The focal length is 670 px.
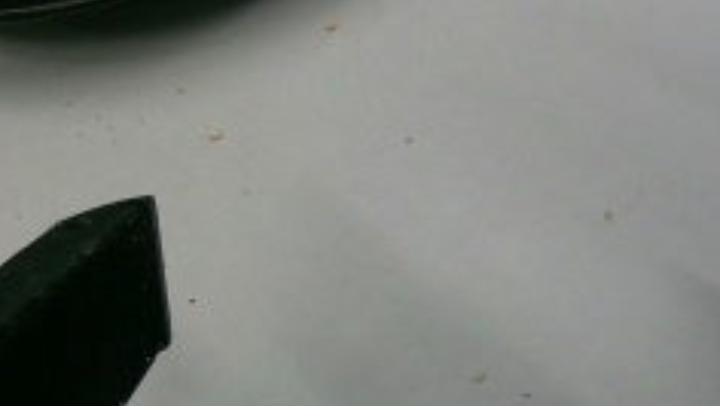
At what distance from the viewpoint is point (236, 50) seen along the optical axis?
167 millimetres

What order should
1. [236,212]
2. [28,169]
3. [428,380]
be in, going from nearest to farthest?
[428,380]
[236,212]
[28,169]

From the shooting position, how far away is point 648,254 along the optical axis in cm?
11.5

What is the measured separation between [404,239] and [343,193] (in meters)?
0.02

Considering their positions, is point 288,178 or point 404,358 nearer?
point 404,358

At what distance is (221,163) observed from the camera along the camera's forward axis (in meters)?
0.15

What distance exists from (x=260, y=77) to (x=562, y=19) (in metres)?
0.07

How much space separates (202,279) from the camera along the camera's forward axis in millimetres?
134

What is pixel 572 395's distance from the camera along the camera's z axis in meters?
0.11

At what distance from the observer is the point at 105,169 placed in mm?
156

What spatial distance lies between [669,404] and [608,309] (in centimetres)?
1.8

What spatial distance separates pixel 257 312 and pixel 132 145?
56 mm

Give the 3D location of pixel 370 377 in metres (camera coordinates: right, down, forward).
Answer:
(0.002, 0.030, 0.116)

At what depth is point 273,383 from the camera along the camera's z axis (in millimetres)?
120

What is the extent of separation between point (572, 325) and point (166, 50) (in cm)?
12.1

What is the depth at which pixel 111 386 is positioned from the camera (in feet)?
0.26

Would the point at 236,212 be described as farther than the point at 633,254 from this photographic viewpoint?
Yes

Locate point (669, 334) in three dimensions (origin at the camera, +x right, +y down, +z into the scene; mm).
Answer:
(52, 22, 107)

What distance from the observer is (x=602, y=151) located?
128 mm

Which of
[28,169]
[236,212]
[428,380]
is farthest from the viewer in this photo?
[28,169]

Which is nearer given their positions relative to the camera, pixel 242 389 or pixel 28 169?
pixel 242 389

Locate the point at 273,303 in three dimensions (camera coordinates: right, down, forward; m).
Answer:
(-0.016, 0.019, 0.128)

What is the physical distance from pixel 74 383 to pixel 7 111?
4.90 inches
